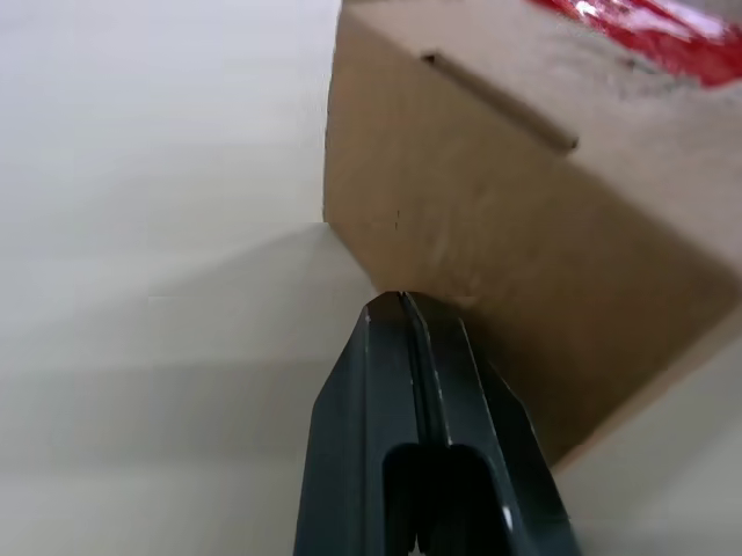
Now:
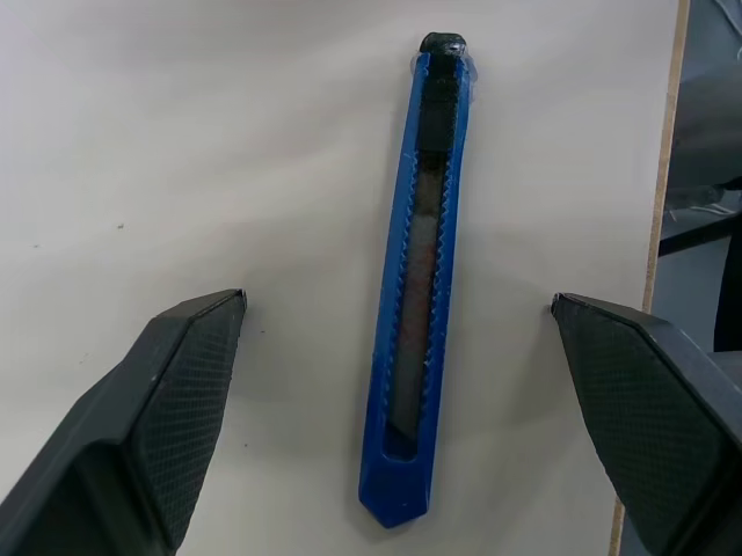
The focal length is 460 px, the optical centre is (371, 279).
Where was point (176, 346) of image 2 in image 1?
on the gripper
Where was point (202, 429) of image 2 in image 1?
on the gripper
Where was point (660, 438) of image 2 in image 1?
on the gripper
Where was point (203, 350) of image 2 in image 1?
on the gripper
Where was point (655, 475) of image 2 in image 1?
on the gripper
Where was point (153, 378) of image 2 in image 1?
on the gripper
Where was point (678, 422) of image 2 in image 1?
on the gripper
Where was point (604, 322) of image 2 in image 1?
on the gripper
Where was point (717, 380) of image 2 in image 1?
on the gripper
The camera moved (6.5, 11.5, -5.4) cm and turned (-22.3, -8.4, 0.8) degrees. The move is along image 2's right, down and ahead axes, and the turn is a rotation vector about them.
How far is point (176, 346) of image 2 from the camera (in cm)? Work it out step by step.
Same point in image 1: it moves with the camera, so can't triangulate
Depth ≈ 6.9 cm
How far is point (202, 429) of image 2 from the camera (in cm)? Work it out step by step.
Same point in image 1: it moves with the camera, so can't triangulate
Depth ≈ 7.6 cm
